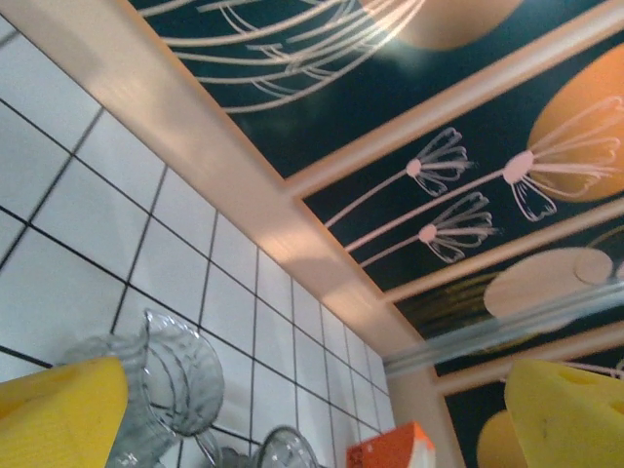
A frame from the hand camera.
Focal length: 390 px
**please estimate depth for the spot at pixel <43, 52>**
Estimated at 0.407 m.

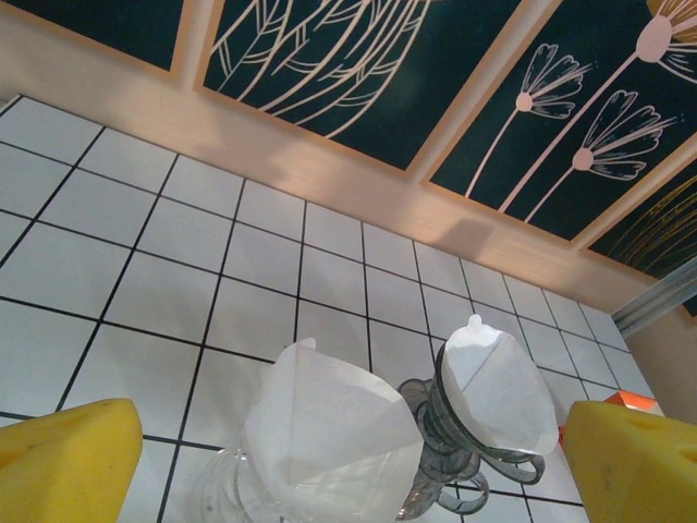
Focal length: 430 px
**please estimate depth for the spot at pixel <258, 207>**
Estimated at 0.623 m.

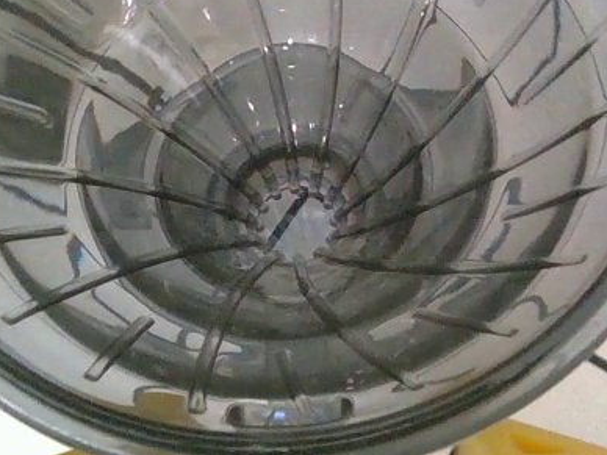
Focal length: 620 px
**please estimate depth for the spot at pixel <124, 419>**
Estimated at 0.070 m.

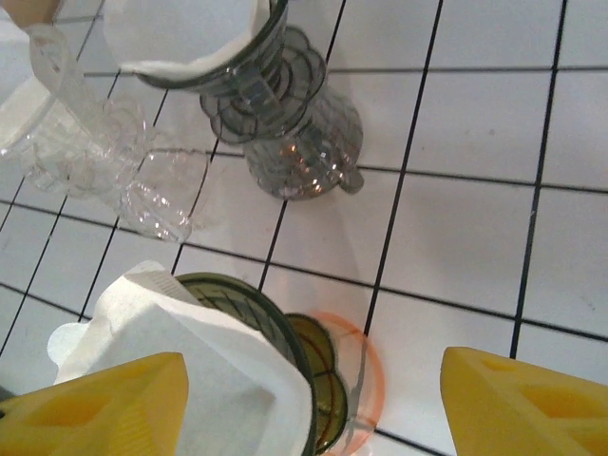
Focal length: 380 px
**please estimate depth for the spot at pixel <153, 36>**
Estimated at 0.193 m.

